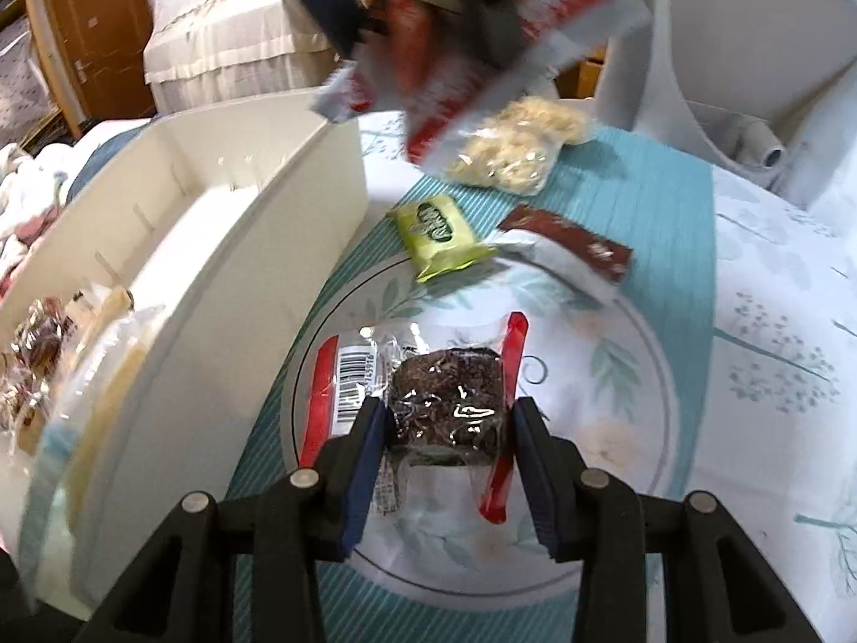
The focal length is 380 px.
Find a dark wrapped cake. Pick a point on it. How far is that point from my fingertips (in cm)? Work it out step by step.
Where the fingertips would meet: at (451, 411), depth ≈ 12.9 cm
Dark wrapped cake: at (447, 396), depth ≈ 11.7 cm
Ahead = object depth − fingertip depth = 11.7 − 12.9 = -1.2 cm
Right of the fingertips ≈ -0.1 cm
Down from the fingertips ≈ -0.9 cm
Distance = √(ahead² + right² + down²) = √((-1.2)² + (-0.1)² + (-0.9)²) = 1.5 cm
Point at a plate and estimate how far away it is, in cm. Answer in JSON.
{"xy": [632, 377], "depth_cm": 18.0}
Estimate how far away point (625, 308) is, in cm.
20.5
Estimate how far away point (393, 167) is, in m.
0.294
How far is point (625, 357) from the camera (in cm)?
18.7
